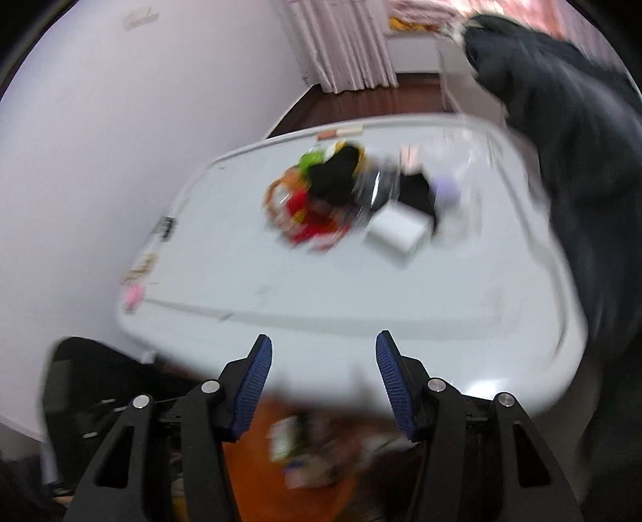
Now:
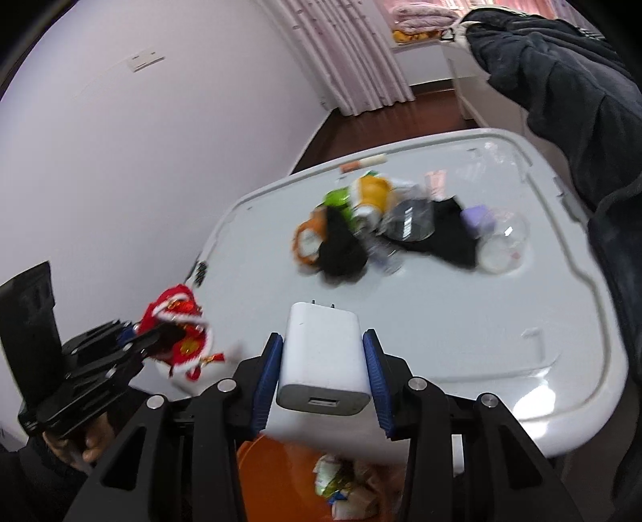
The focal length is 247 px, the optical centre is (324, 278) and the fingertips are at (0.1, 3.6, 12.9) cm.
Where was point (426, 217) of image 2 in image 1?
[393, 186]
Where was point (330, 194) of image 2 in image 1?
[305, 156]
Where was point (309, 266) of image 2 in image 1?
[280, 219]
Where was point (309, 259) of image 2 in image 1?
[281, 213]
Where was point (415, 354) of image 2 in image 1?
[379, 310]
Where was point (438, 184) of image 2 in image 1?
[410, 158]
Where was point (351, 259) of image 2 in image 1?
[320, 216]
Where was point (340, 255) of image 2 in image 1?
[310, 211]
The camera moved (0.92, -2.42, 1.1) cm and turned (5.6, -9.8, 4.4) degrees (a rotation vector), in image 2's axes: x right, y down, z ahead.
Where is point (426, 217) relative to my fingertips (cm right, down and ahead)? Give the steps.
Same point in image 1: (393, 186)
Lens distortion: too large to triangulate
Depth ≈ 22.7 cm
Right of the camera ≈ 10.2 cm
Down from the camera ≈ -6.2 cm
From the fingertips = (right, down, depth) - fingertips = (10.2, -6.2, 22.7) - (0.1, 3.6, 12.9) = (10.1, -9.8, 9.8) cm
Between the fingers? no
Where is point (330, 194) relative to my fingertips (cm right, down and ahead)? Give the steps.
Same point in image 1: (305, 156)
Lens distortion: small
Without the rotation = (305, 156) rotated by (-5.6, 9.8, -4.4) degrees = (339, 185)
Shift in x = 339 - 330 = 9 px, too small to triangulate
Depth ≈ 30.8 cm
Right of the camera ≈ 0.8 cm
Down from the camera ≈ -11.0 cm
From the fingertips = (right, down, depth) - fingertips = (0.8, -11.0, 30.8) - (0.1, 3.6, 12.9) = (0.7, -14.6, 17.9) cm
Between the fingers? no
